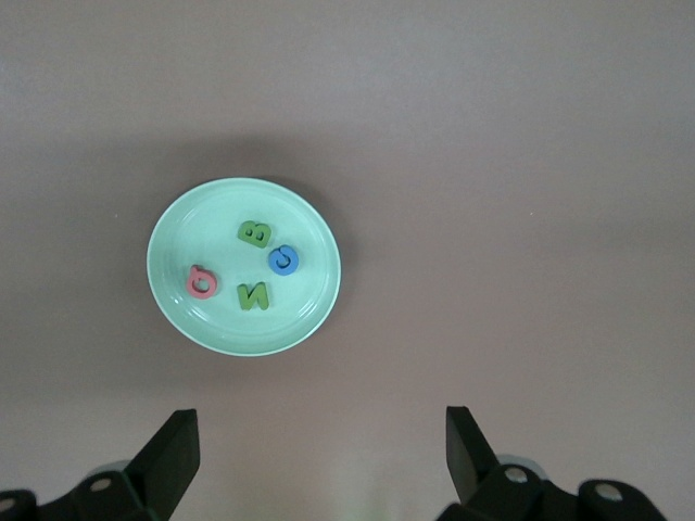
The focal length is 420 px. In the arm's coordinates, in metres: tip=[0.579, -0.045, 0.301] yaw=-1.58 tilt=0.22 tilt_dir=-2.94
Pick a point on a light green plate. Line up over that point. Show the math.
Light green plate: pixel (197, 230)
Where the gripper would land: (323, 231)
Error right in the picture ≈ -0.133 m
Error up in the picture ≈ 0.001 m
Picture right, in the arm's axes = (cos(yaw), sin(yaw)) = (cos(-1.58), sin(-1.58)) = (-0.009, -1.000)
Picture up, in the arm's axes = (-sin(yaw), cos(yaw)) = (1.000, -0.009)
Move = error right × picture right + error up × picture up = -0.133 × (-0.009, -1.000) + 0.001 × (1.000, -0.009) = (0.002, 0.133) m
Goal = tip + move = (0.579, -0.045) + (0.002, 0.133) = (0.581, 0.088) m
Length of the move = √(0.002² + 0.133²) = 0.133 m
Lined up before the move (within 0.02 m)? 0.133 ≥ 0.02, so no
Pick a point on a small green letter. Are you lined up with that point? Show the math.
Small green letter: pixel (258, 293)
Where the gripper would land: (323, 231)
Error right in the picture ≈ -0.073 m
Error up in the picture ≈ -0.071 m
Picture right, in the arm's axes = (cos(yaw), sin(yaw)) = (cos(-1.58), sin(-1.58)) = (-0.009, -1.000)
Picture up, in the arm's axes = (-sin(yaw), cos(yaw)) = (1.000, -0.009)
Move = error right × picture right + error up × picture up = -0.073 × (-0.009, -1.000) + (-0.071) × (1.000, -0.009) = (-0.070, 0.074) m
Goal = tip + move = (0.579, -0.045) + (-0.070, 0.074) = (0.509, 0.029) m
Length of the move = √((-0.070)² + 0.074²) = 0.102 m
Lined up (within 0.02 m)? 0.102 ≥ 0.02, so no
